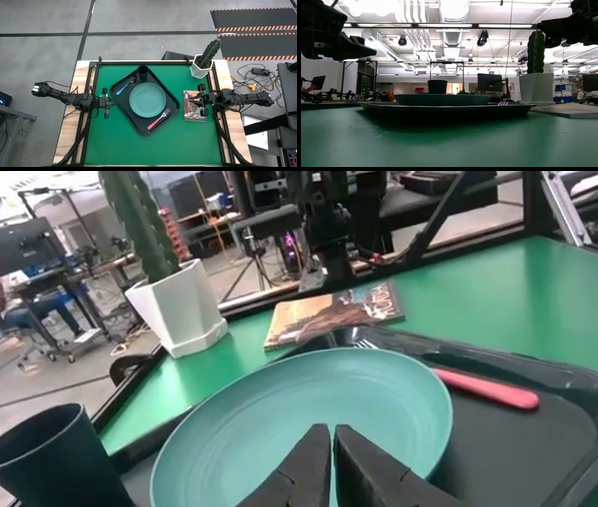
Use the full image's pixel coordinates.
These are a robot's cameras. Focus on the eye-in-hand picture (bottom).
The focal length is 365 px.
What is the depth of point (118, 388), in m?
0.587
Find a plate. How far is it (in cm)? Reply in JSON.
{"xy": [261, 428], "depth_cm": 38.0}
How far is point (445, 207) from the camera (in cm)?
64.4
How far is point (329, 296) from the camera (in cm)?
67.4
